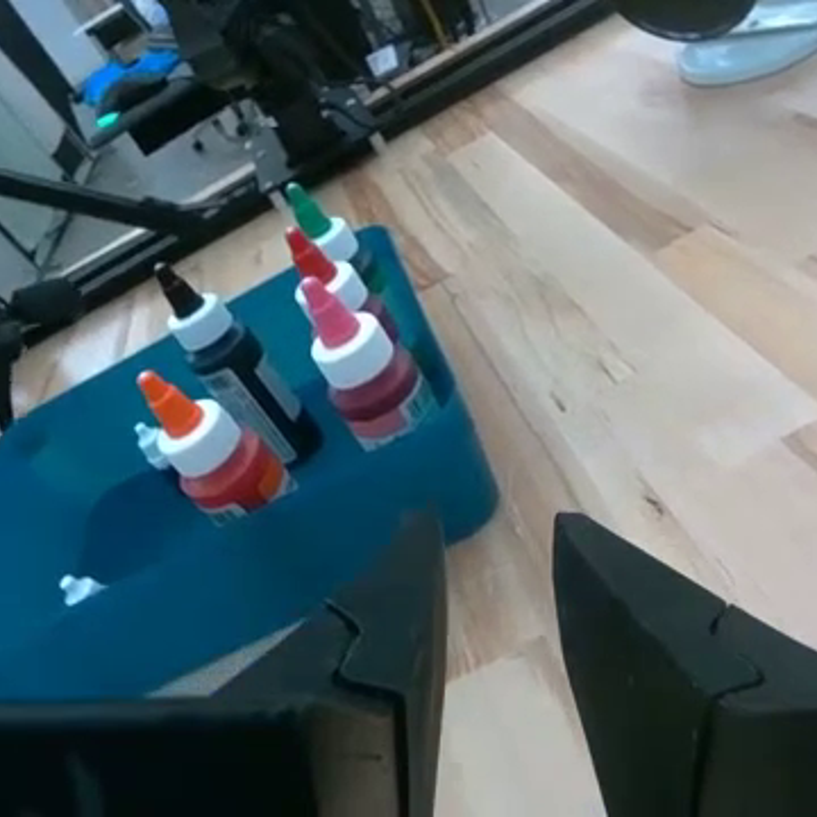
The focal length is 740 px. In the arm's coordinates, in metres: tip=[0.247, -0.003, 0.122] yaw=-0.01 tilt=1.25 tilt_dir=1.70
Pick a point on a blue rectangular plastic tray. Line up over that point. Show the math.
Blue rectangular plastic tray: at (80, 514)
Spot straight below the gripper: below the image
Error right in the image ≈ -0.288 m
Error up in the image ≈ 0.216 m
Image right, in the arm's axes = (cos(yaw), sin(yaw)) = (cos(-0.01), sin(-0.01)) = (1.000, -0.010)
Image up, in the arm's axes = (-sin(yaw), cos(yaw)) = (0.010, 1.000)
Move = error right × image right + error up × image up = -0.288 × (1.000, -0.010) + 0.216 × (0.010, 1.000) = (-0.286, 0.219) m
Goal = tip + move = (0.247, -0.003) + (-0.286, 0.219) = (-0.039, 0.216) m
Distance to move = √((-0.286)² + 0.219²) = 0.360 m
Lined up before moving (within 0.02 m)? 0.360 ≥ 0.02, so no
